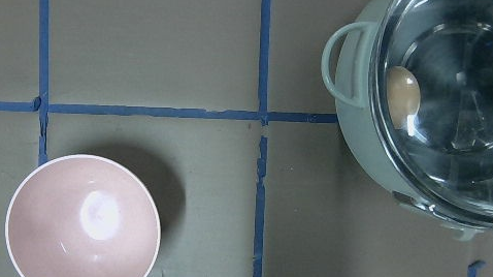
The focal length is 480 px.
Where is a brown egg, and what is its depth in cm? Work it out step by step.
Pixel: (403, 92)
Opposite edges: (403, 67), (403, 126)
Apparent size = 126 - 67 = 59 px
Actual size ≈ 5.5 cm
Depth = focal length · actual size / apparent size = 480 · 5.5 / 59 = 44.7 cm
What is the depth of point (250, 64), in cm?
51.6
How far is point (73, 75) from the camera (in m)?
0.517
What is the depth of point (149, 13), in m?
0.513
